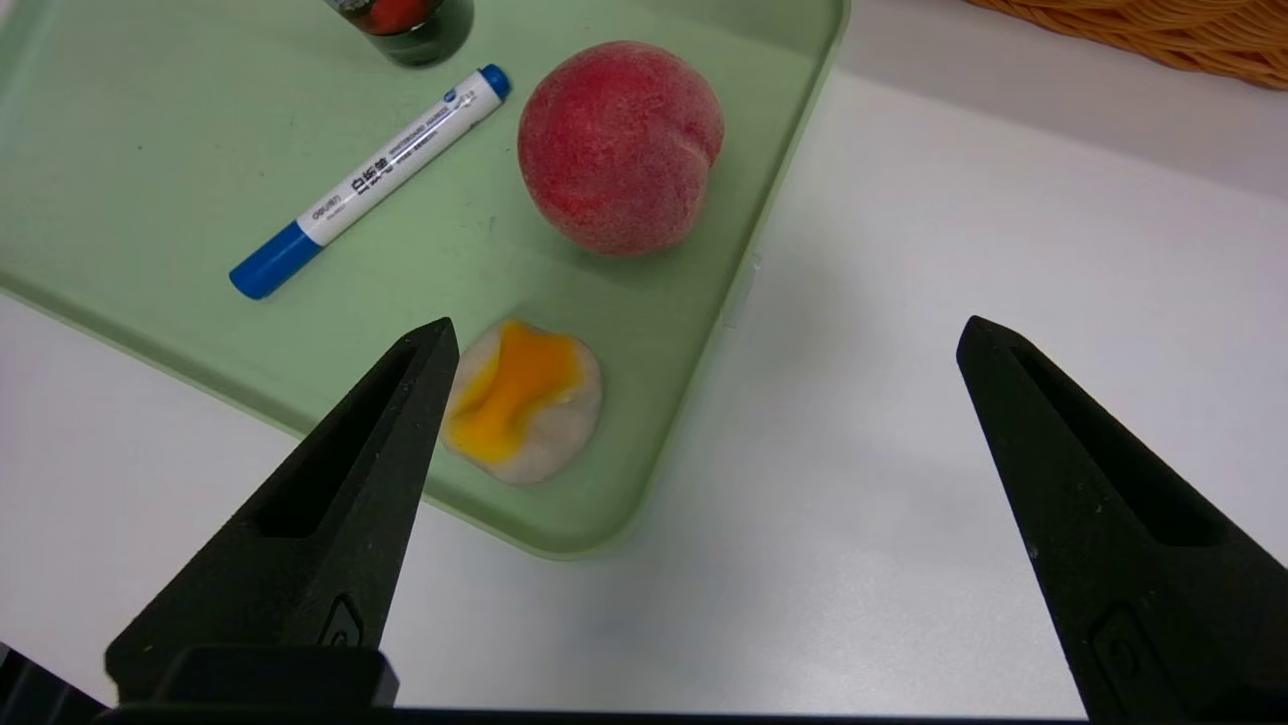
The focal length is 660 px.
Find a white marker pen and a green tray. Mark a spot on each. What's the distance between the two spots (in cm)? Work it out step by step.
White marker pen: pixel (476, 97), depth ≈ 27.2 cm
Green tray: pixel (194, 112), depth ≈ 30.7 cm
Gap in the image plane ≈ 14.4 cm
Depth gap = 30.7 - 27.2 = 3.5 cm
Straight-line distance = √(gap in the image plane² + depth gap²) = √(14.4² + 3.5²) = 14.8 cm
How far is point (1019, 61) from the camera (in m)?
0.26
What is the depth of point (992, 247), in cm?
25.1
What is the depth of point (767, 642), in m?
0.24
